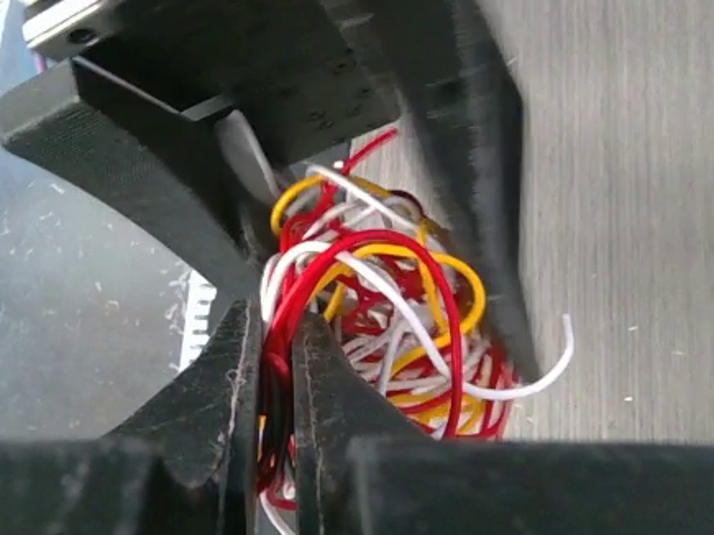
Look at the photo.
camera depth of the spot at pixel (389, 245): 0.152 metres
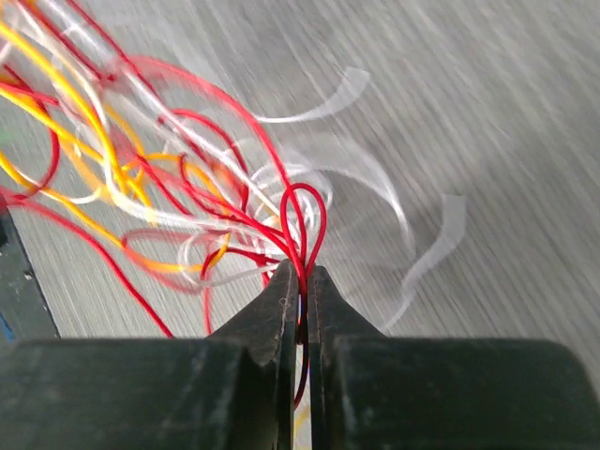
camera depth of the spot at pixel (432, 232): 0.162 metres
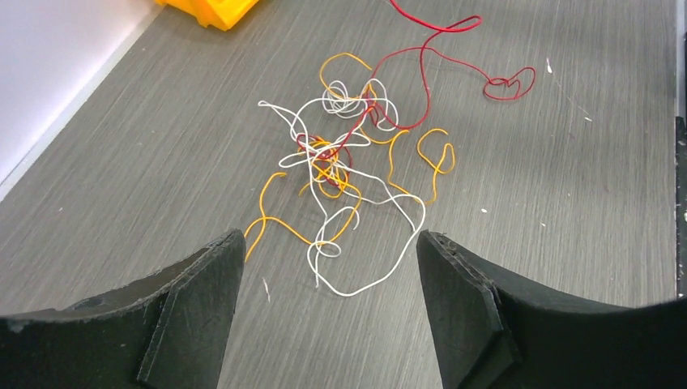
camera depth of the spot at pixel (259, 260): 0.359 metres
